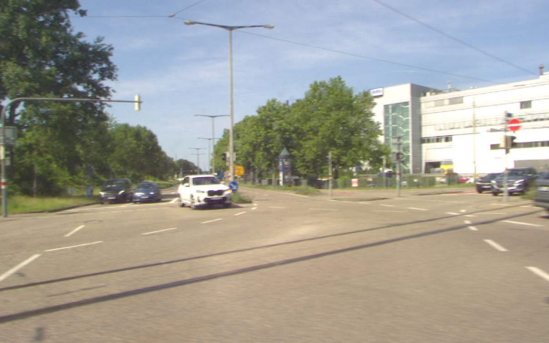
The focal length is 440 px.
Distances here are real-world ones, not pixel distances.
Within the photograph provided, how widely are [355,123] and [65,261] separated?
57.6m

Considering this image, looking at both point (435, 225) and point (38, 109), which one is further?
point (38, 109)

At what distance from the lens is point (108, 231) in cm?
1258

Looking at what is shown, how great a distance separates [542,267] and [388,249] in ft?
8.40

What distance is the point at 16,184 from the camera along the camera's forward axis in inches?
1380

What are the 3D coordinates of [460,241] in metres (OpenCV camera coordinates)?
(4.03, 1.47, 9.99)

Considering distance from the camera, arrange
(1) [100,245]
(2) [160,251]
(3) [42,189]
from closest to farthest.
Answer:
(2) [160,251] → (1) [100,245] → (3) [42,189]

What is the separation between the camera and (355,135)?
210 feet

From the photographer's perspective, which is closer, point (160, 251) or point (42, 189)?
point (160, 251)

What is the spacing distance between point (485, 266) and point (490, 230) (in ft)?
16.5

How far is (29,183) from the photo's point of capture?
3976cm

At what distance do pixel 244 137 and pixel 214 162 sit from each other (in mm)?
18847

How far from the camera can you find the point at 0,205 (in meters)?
22.5

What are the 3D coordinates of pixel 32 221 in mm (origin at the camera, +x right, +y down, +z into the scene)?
(-9612, 1921, 16963)

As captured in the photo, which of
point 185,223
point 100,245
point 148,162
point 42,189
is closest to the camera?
point 100,245

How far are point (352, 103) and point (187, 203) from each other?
46.1 m

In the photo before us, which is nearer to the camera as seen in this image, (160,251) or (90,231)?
(160,251)

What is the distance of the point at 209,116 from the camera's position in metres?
61.3

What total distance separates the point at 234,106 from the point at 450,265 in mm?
20134

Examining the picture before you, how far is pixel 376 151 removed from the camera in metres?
66.2

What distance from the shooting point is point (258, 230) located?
12.3m

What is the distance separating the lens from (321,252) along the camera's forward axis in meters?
8.73

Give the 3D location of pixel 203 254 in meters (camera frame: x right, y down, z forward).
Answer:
(-1.38, 1.56, 8.49)
